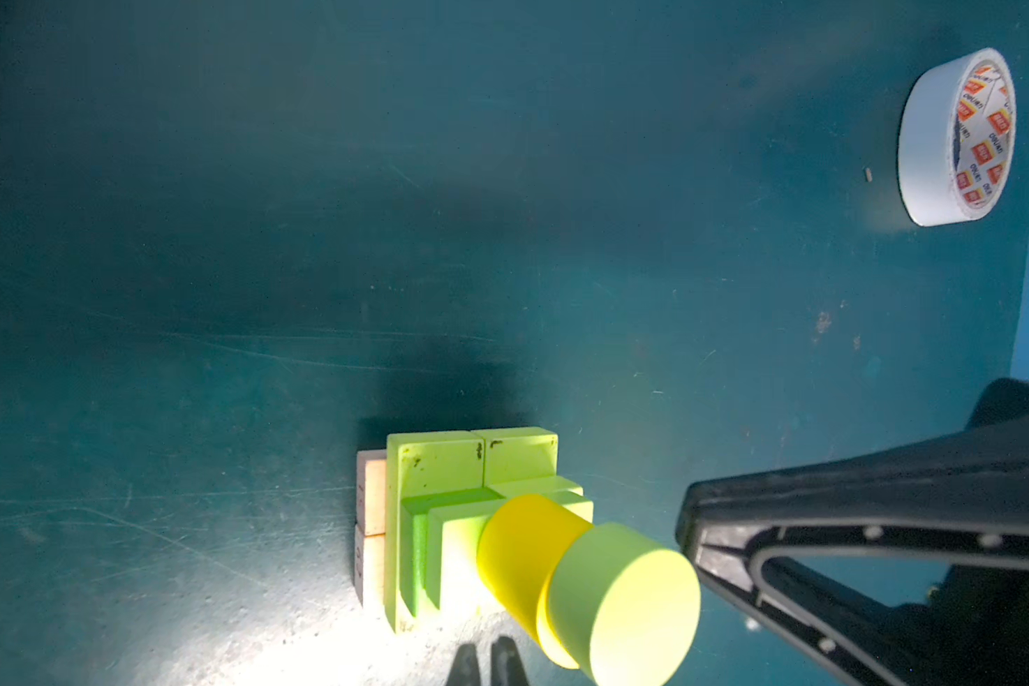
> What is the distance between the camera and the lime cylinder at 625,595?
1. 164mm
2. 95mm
2.
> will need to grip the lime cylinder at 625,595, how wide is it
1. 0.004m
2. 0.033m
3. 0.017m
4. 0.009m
2.
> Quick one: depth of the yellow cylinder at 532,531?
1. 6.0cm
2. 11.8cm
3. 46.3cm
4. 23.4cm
2.
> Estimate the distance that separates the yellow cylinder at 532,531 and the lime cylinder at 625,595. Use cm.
2.9cm
